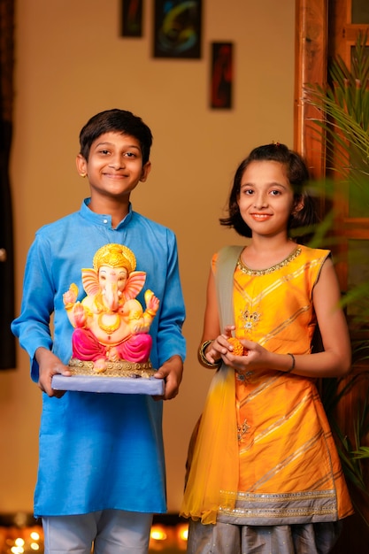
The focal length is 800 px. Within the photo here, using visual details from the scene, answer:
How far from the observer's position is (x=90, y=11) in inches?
161

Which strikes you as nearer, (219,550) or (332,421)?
(219,550)

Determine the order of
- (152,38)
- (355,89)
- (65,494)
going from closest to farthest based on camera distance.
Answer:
(65,494)
(355,89)
(152,38)

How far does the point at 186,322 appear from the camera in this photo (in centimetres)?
411

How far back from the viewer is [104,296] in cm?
206

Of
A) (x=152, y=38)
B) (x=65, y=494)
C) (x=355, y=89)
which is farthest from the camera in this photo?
(x=152, y=38)

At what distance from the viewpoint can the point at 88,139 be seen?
2.24 meters

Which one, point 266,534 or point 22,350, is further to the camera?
point 22,350

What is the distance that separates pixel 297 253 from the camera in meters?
2.41

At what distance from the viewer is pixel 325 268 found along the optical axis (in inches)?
93.8

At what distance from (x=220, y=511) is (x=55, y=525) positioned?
18.3 inches

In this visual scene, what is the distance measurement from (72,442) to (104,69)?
2.49 m

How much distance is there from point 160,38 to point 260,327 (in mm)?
2248

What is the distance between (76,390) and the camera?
6.69 feet

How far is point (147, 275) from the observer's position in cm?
223

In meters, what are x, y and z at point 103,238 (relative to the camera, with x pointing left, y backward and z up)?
(0.22, -2.20, 0.11)

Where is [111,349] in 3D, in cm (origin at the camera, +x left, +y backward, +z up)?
(19, -205, -19)

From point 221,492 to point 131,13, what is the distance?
271cm

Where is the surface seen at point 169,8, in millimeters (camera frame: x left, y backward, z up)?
(77, -4082, 1375)

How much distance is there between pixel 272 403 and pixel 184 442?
6.32 ft

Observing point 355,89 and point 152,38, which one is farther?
point 152,38

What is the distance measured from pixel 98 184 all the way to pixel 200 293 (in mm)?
1977

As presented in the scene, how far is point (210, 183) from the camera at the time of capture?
4.10 metres
